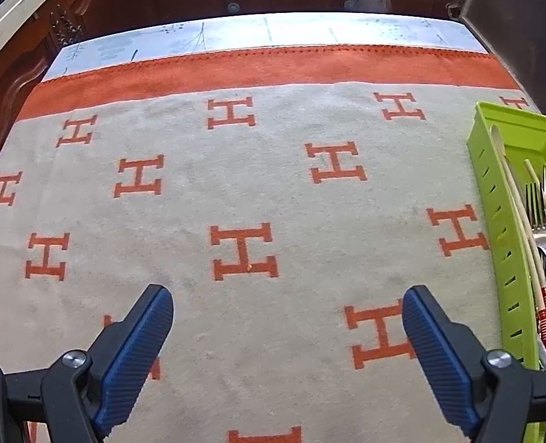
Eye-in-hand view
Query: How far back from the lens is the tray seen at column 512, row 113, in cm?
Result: Around 26.9 centimeters.
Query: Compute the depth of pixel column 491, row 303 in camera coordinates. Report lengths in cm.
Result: Around 22.3 centimeters.
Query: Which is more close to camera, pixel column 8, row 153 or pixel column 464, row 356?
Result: Pixel column 464, row 356.
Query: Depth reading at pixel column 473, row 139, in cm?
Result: Around 28.3 centimeters.
